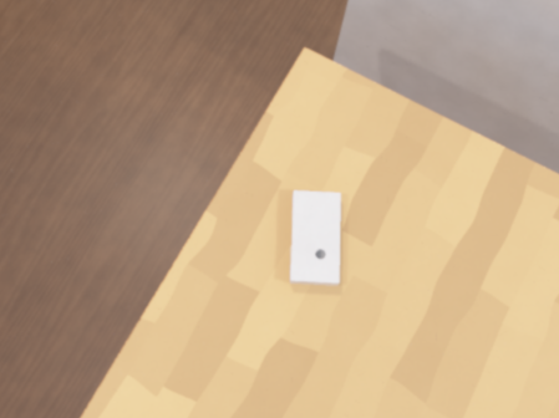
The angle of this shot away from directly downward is 17°.
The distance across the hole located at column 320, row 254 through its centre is 0.6 in.
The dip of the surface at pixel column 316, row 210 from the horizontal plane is 0°.
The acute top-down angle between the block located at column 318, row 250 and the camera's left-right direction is 88°.
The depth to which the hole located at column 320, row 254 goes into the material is 0.6 in.
